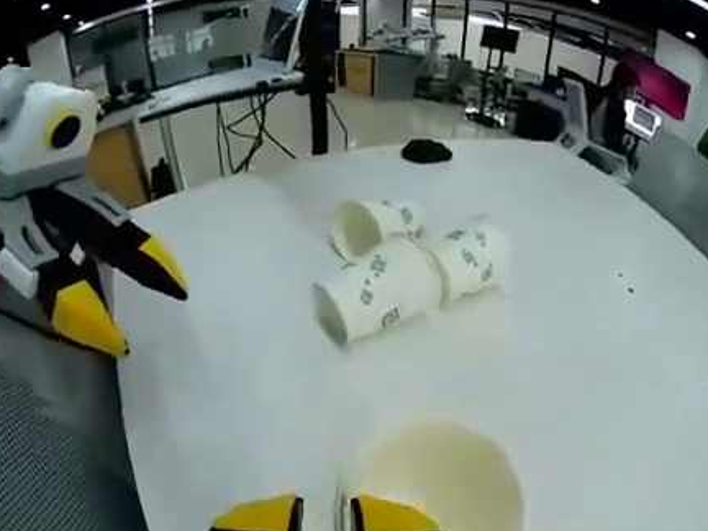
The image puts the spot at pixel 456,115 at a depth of 407 cm.
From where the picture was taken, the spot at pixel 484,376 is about 26 cm away.
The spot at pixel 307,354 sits 27 cm from the camera.
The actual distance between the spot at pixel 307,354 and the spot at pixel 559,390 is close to 23 cm.
